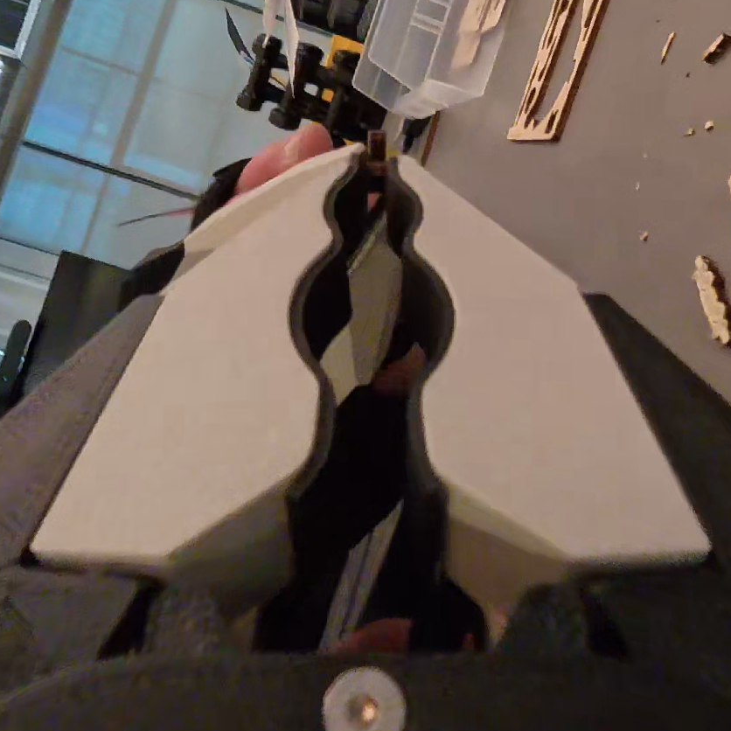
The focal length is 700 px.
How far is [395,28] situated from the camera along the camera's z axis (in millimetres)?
521

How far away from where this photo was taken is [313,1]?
90.1 cm

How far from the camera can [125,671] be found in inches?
2.26

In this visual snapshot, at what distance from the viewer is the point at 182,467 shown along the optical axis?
75 millimetres

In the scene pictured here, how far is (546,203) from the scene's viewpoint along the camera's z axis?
1.149 ft

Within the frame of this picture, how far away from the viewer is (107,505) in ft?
0.23

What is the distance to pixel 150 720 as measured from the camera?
0.181 ft

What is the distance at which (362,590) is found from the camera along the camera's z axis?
1.304 ft

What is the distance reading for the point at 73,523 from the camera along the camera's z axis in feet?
0.23
